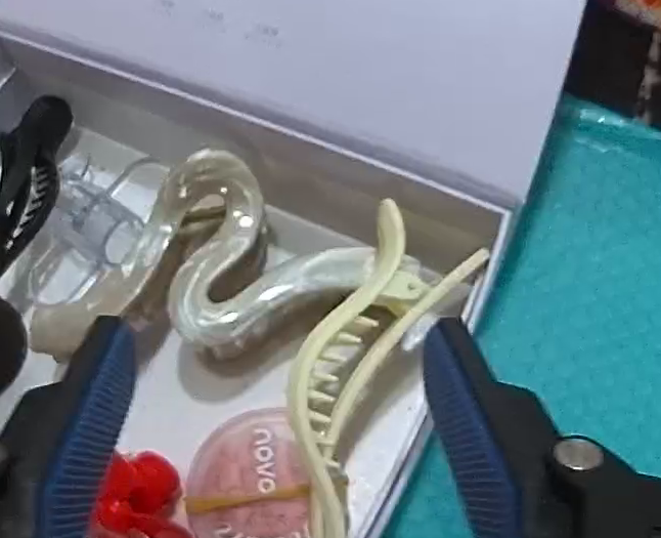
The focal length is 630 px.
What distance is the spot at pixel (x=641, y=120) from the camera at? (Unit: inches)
10.1
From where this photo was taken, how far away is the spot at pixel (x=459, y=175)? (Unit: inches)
6.8
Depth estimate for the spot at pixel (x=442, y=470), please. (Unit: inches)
7.8
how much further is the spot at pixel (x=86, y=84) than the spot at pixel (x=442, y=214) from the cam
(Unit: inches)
1.5
